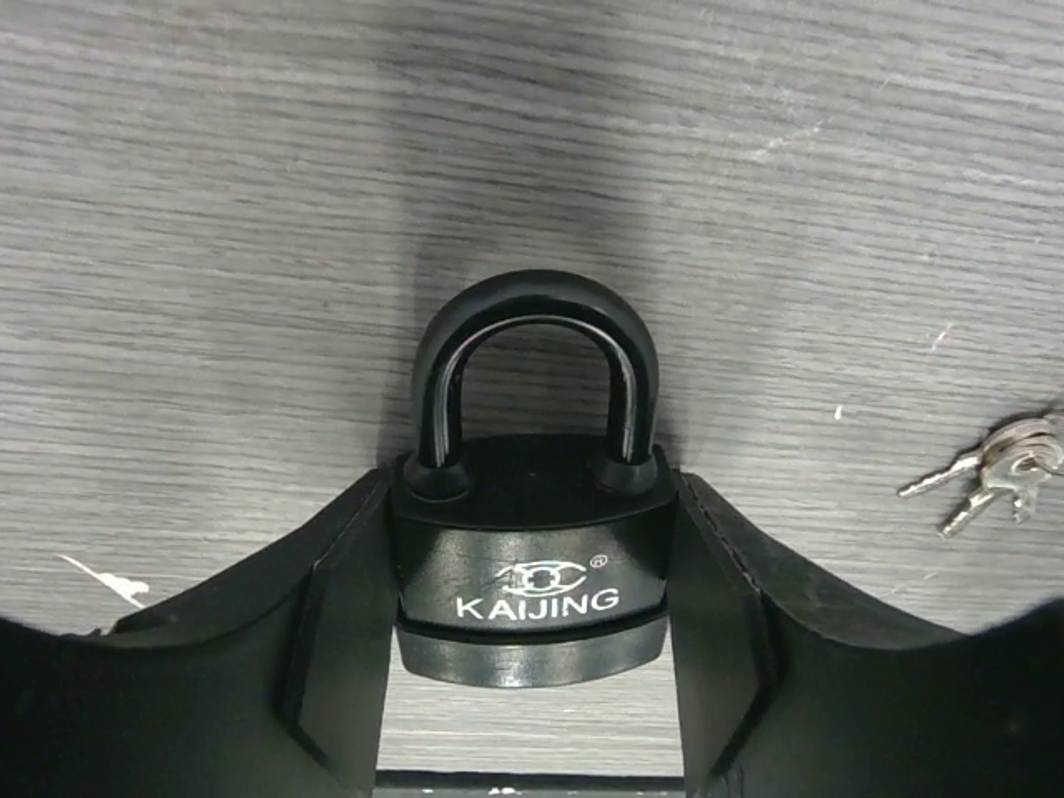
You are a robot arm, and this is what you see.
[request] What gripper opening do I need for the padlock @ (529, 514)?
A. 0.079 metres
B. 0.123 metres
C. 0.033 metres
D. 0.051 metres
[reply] D. 0.051 metres
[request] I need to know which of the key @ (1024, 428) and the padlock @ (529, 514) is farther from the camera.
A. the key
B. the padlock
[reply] A. the key
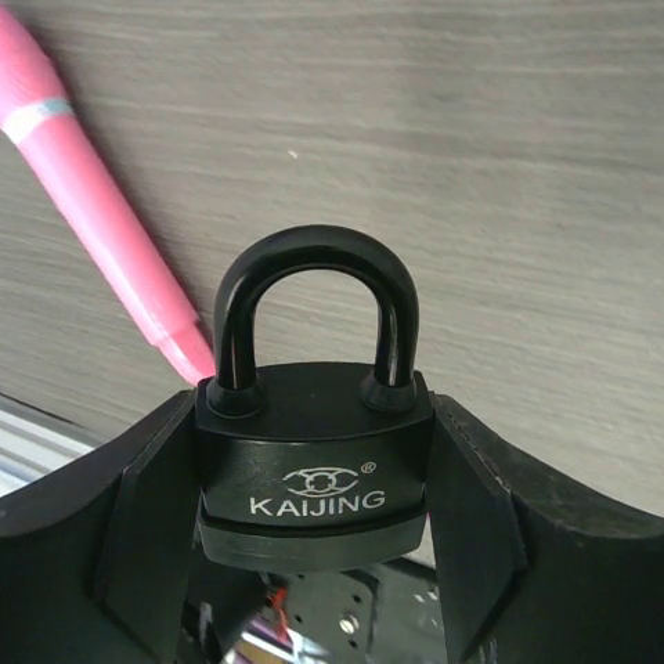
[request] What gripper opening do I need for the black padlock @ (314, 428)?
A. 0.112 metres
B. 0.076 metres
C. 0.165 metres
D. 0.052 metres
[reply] D. 0.052 metres
